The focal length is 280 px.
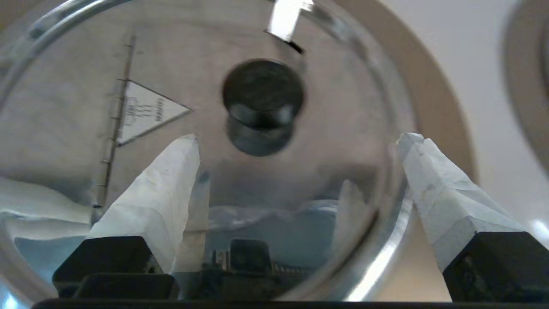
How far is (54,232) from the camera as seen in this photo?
0.415ft

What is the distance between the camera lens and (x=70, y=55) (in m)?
0.167

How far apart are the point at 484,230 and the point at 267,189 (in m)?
0.103

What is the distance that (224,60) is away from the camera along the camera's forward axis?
0.576ft

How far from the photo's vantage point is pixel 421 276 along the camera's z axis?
135 millimetres

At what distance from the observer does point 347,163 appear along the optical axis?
6.19 inches

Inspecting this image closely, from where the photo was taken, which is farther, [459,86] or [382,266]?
[459,86]

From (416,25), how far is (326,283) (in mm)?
200

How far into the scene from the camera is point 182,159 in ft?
0.254

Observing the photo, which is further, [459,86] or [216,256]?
[459,86]

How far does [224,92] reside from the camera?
142mm

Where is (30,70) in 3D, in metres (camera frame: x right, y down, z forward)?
(-0.142, -0.051, 0.159)

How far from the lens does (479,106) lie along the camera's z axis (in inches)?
7.16

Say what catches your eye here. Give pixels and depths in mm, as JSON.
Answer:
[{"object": "stainless lid", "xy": [205, 107], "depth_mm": 160}]

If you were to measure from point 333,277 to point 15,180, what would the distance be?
159 millimetres

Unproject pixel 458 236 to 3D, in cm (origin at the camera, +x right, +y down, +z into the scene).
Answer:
(4.0, 1.7, 6.1)

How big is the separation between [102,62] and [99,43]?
17mm
